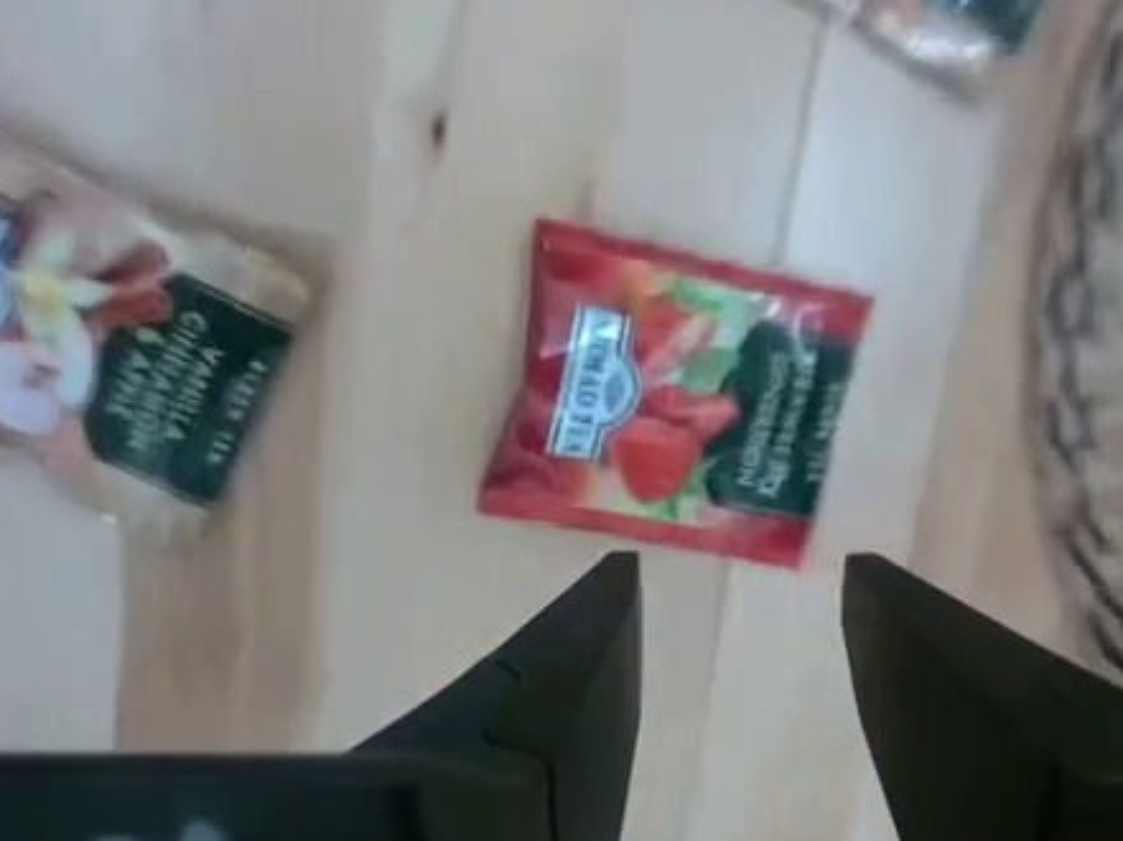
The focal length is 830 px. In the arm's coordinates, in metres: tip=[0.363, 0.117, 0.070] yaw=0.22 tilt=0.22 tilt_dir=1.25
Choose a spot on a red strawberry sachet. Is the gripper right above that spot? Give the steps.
Red strawberry sachet: pixel (665, 444)
Going straight down, the gripper lands at: (672, 461)
Offset right in the picture ≈ -0.001 m
Offset up in the picture ≈ 0.003 m
Picture right, in the arm's axes = (cos(yaw), sin(yaw)) = (cos(0.22), sin(0.22)) = (0.976, 0.218)
Picture up, in the arm's axes = (-sin(yaw), cos(yaw)) = (-0.218, 0.976)
Move = offset right × picture right + offset up × picture up = -0.001 × (0.976, 0.218) + 0.003 × (-0.218, 0.976) = (-0.002, 0.003) m
Goal = tip + move = (0.363, 0.117) + (-0.002, 0.003) = (0.361, 0.120) m
Distance to move = √((-0.002)² + 0.003²) = 0.004 m
Lined up (within 0.02 m)? 0.004 < 0.02, so yes
